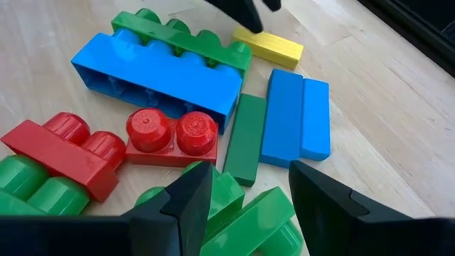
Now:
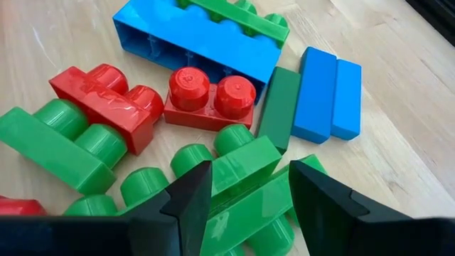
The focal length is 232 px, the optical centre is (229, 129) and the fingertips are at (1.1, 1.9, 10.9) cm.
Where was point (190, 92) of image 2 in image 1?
[148, 134]
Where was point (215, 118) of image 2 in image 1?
[179, 156]
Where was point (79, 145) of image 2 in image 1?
[32, 205]
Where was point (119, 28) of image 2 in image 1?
[79, 70]
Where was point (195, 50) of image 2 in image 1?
[153, 87]
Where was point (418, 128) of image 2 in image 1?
[391, 139]
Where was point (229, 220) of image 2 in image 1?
out of view
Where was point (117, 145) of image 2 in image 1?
[76, 197]
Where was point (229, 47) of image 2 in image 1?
[189, 81]
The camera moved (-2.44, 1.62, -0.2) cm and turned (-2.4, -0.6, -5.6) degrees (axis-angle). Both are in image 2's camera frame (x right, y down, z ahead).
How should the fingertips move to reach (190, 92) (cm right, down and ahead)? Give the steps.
In image 1: (148, 134)
Lens distortion: small
Without the rotation = (148, 134) rotated by (2.4, 0.6, 5.6) degrees = (151, 117)
Shift in x = 151 - 190 = -39 px
Pixels from centre = 151 - 229 = -78 px
Depth = (focal length × move right - pixels from centre × move ahead) / shift = (232 × (-2.44) - (-78) × (-0.2)) / (-39) = (-566.08 - 15.6) / (-39) = -581.68 / (-39) = 14.9 cm
Right of the camera = (x - centre x) × depth / focal length = (190 - 229) × 14.9 / 232 = -2.5 cm
Down from the camera = (y - centre y) × depth / focal length = (92 - 129) × 14.9 / 232 = -2.4 cm
Offset = (right, down, depth) - fingertips = (-2.5, -2.4, 14.9) - (1.1, 1.9, 10.9) = (-3.6, -4.3, 4.0) cm
Between the fingers? no
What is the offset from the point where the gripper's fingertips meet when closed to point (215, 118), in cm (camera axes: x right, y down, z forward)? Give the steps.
In image 1: (179, 156)
Lens distortion: small
Without the rotation = (179, 156) rotated by (2.4, 0.6, 5.6) degrees = (180, 141)
Shift in x = 180 - 215 = -35 px
Pixels from centre = 180 - 229 = -49 px
Depth = (focal length × move right - pixels from centre × move ahead) / shift = (232 × (-2.44) - (-49) × (-0.2)) / (-35) = (-566.08 - 9.8) / (-35) = -575.88 / (-35) = 16.5 cm
Right of the camera = (x - centre x) × depth / focal length = (215 - 229) × 16.5 / 232 = -1.0 cm
Down from the camera = (y - centre y) × depth / focal length = (118 - 129) × 16.5 / 232 = -0.8 cm
Offset = (right, down, depth) - fingertips = (-1.0, -0.8, 16.5) - (1.1, 1.9, 10.9) = (-2.1, -2.7, 5.6) cm
Between the fingers? no
